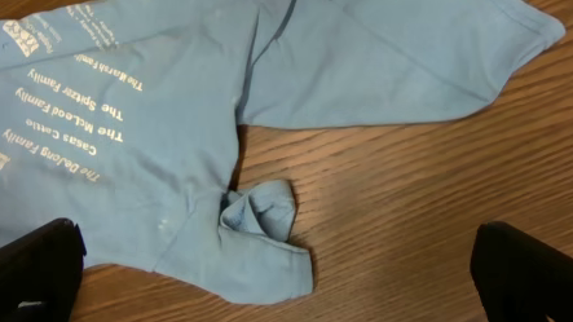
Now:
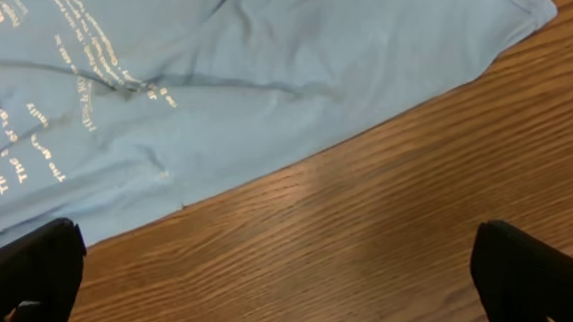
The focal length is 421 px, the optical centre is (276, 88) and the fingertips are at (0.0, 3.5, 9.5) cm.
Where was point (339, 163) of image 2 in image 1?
[353, 190]
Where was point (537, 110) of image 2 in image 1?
[546, 141]
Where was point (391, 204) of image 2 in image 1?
[404, 232]
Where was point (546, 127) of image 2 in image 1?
[556, 158]
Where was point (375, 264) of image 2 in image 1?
[389, 291]
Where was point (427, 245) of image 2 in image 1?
[440, 273]
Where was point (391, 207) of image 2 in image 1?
[404, 234]
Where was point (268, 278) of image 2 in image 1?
[282, 303]
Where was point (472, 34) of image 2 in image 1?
[485, 54]
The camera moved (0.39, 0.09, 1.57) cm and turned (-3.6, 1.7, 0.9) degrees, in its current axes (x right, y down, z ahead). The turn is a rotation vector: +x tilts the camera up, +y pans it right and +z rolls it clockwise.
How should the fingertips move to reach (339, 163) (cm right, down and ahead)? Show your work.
Same point in image 1: (353, 190)
Lens distortion: small
With the camera's turn undone = (353, 190) rotated by (3.6, -1.7, -0.9) degrees = (341, 161)
Parallax in x = 341 − 339 = 2 px, too small to triangulate
Depth by eye ≈ 29.9 cm
Right of the camera = (x − centre x) × depth / focal length = (339 − 276) × 29.9 / 421 = 4.5 cm
Down from the camera = (y − centre y) × depth / focal length = (163 − 88) × 29.9 / 421 = 5.3 cm
Offset = (right, down, depth) − fingertips = (4.5, 5.3, 29.9) − (0.0, 3.5, 9.5) = (4.5, 1.8, 20.4) cm
Between the fingers? no
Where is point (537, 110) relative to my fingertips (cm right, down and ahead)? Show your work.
Same point in image 1: (546, 141)
Lens distortion: small
With the camera's turn undone = (546, 141) rotated by (3.6, -1.7, -0.9) degrees = (528, 110)
Parallax in x = 528 − 537 = -9 px, too small to triangulate
Depth by eye ≈ 27.9 cm
Right of the camera = (x − centre x) × depth / focal length = (537 − 276) × 27.9 / 421 = 17.3 cm
Down from the camera = (y − centre y) × depth / focal length = (110 − 88) × 27.9 / 421 = 1.5 cm
Offset = (right, down, depth) − fingertips = (17.3, 1.5, 27.9) − (0.0, 3.5, 9.5) = (17.3, -2.0, 18.4) cm
Between the fingers? no
